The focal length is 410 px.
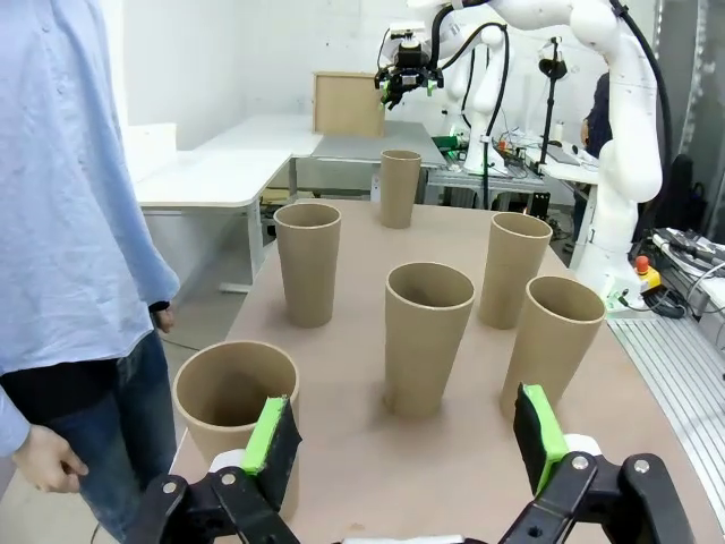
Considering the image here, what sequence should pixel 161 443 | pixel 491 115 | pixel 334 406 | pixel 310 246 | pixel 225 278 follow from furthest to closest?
pixel 225 278 > pixel 491 115 > pixel 161 443 > pixel 310 246 > pixel 334 406

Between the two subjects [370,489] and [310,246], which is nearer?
[370,489]

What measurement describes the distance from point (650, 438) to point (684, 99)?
12.772ft

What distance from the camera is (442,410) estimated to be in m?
0.447

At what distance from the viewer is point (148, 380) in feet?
2.039

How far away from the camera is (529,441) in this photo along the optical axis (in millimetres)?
110

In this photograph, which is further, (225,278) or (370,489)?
(225,278)

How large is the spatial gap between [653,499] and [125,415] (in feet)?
2.473

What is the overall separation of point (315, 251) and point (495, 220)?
0.840 feet

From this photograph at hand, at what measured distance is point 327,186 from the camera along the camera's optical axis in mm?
3688

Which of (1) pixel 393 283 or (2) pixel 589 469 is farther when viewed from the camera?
(1) pixel 393 283

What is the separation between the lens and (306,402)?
44.8cm

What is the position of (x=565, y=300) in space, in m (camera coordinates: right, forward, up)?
(0.220, 0.408, -0.023)

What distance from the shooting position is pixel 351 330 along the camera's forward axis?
0.569m

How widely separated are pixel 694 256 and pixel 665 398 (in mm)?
630

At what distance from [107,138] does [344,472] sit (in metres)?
0.481

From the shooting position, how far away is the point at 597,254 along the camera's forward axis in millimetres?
861

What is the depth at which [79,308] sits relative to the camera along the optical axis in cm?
40.0

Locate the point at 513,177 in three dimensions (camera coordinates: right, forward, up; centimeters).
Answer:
(77.3, 196.4, 52.4)

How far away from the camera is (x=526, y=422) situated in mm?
116

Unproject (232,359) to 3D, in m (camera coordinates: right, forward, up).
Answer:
(-0.096, 0.287, -0.059)

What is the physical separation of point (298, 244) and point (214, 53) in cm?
265.9

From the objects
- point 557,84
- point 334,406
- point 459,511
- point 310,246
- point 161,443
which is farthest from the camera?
point 557,84
